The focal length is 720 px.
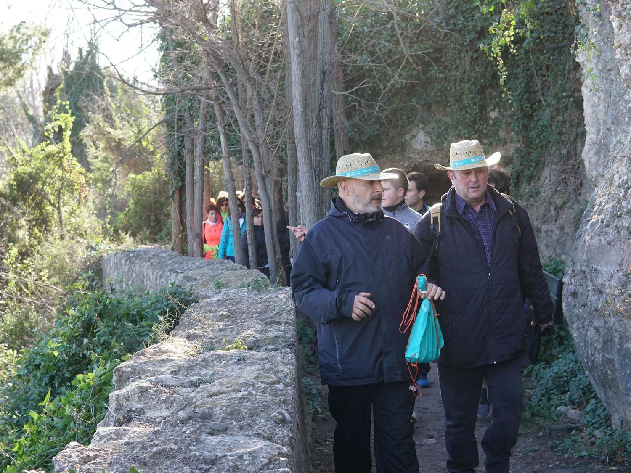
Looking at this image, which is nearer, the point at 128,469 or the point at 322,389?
the point at 128,469

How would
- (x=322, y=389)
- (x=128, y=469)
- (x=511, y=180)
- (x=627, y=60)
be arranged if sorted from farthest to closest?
(x=511, y=180) → (x=322, y=389) → (x=627, y=60) → (x=128, y=469)

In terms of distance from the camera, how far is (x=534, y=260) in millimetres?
4634

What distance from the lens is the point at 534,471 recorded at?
5.24 meters

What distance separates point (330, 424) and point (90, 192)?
1909cm

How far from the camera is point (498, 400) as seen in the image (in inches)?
174

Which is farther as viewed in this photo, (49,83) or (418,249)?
(49,83)

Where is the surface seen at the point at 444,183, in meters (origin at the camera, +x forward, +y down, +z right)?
(14.98, -1.12, 2.71)

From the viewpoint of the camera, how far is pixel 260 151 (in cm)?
995

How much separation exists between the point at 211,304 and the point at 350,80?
827 cm

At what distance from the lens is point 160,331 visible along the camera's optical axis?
200 inches

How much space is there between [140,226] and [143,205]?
68 cm

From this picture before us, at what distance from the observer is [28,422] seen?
5.30 metres

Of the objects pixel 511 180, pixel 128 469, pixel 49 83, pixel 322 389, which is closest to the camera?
pixel 128 469

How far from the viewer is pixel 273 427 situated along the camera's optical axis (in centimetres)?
289

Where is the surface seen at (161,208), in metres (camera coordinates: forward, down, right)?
(23.07, -0.90, -4.92)

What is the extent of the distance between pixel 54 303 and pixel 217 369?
14095mm

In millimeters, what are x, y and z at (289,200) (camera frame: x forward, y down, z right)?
(9666, -482, -353)

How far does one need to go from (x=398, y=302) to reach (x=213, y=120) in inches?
380

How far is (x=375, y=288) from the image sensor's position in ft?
13.4

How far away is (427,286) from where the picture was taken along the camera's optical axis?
414 cm

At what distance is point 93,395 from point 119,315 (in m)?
2.10

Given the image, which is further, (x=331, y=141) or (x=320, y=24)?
(x=331, y=141)
